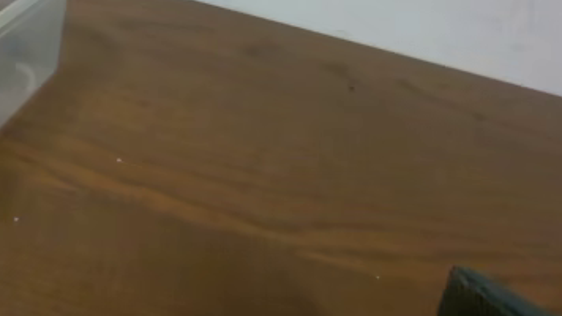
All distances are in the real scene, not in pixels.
pixel (111, 286) ↔ pixel (261, 275) distance: 89 millimetres
distance from camera to pixel (231, 236): 331 millimetres
pixel (111, 286) depth (from camera): 276 millimetres
Distance (pixel (513, 277), pixel (250, 10)): 379 millimetres
pixel (194, 122) depth value: 413 millimetres
